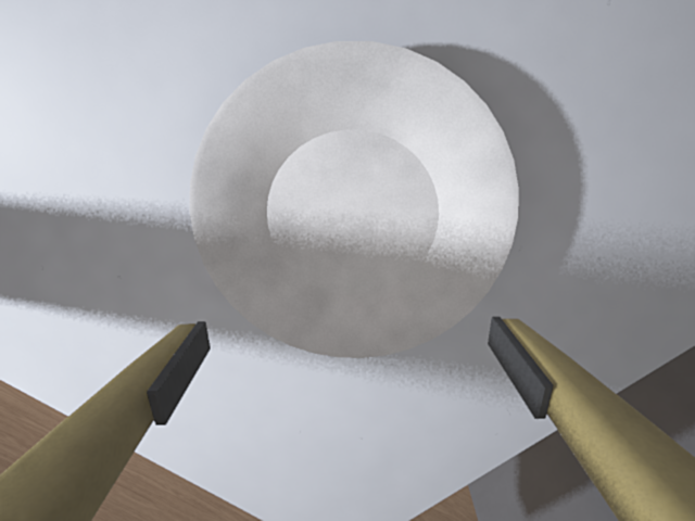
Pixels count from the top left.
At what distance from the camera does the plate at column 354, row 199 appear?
196 millimetres
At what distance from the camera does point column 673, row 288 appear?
218 millimetres
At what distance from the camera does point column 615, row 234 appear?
205 millimetres
